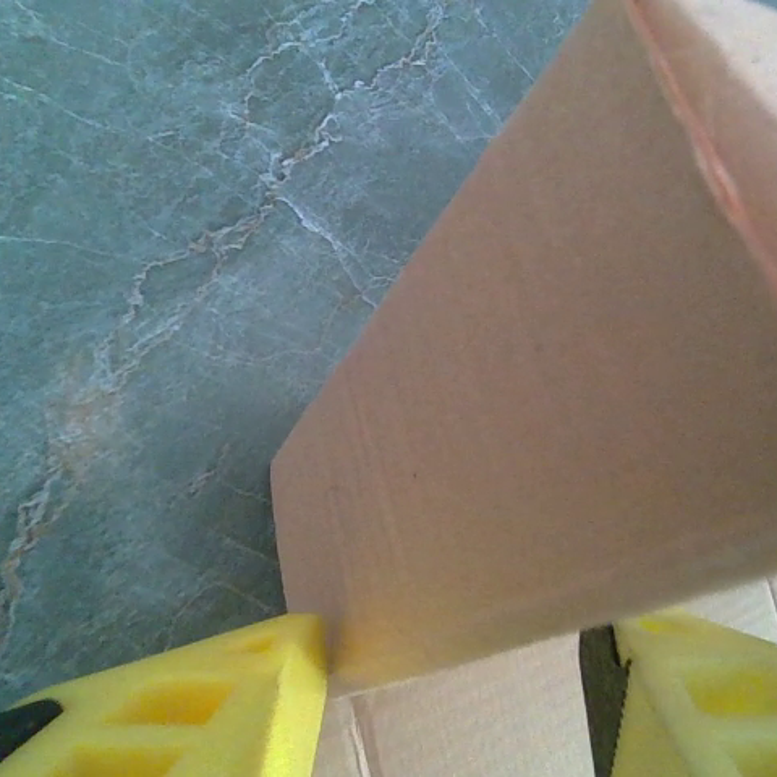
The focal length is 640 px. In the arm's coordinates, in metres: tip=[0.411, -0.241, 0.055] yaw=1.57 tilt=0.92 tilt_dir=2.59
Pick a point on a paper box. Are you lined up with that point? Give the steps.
Paper box: at (581, 371)
Going straight down, the gripper lands at: (345, 616)
Offset right in the image ≈ -0.016 m (as if seen from straight overhead; perspective puts the point's pixel right of the landing spot)
Offset up in the image ≈ 0.024 m
Image right, in the arm's axes = (cos(yaw), sin(yaw)) = (cos(1.57), sin(1.57)) = (0.001, 1.000)
Image up, in the arm's axes = (-sin(yaw), cos(yaw)) = (-1.000, 0.001)
Move = offset right * image right + offset up * image up = -0.016 * (0.001, 1.000) + 0.024 * (-1.000, 0.001) = (-0.024, -0.016) m
New position = tip + move = (0.411, -0.241) + (-0.024, -0.016) = (0.387, -0.257) m
Distance to move = sqrt((-0.024)^2 + (-0.016)^2) = 0.029 m
Lined up (within 0.02 m)? 0.029 >= 0.02, so no
